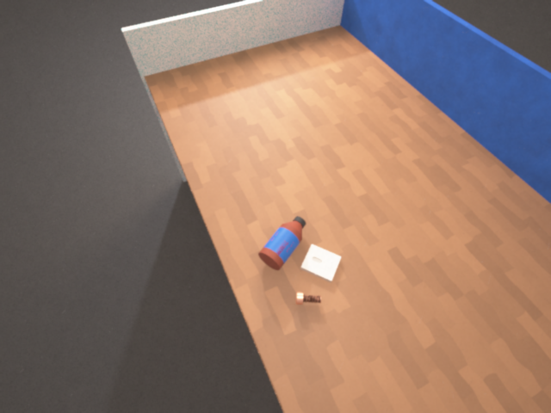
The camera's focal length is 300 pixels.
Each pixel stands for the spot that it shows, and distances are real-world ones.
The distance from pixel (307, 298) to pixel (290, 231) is 14 cm.
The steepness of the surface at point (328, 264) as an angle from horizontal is 0 degrees.
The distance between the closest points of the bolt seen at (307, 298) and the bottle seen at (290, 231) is 6 cm.
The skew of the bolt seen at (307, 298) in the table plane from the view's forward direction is 88 degrees.
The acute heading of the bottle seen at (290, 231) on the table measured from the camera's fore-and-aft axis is 35 degrees.
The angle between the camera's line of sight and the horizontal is 57 degrees.
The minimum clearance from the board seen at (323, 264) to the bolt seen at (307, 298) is 4 cm.
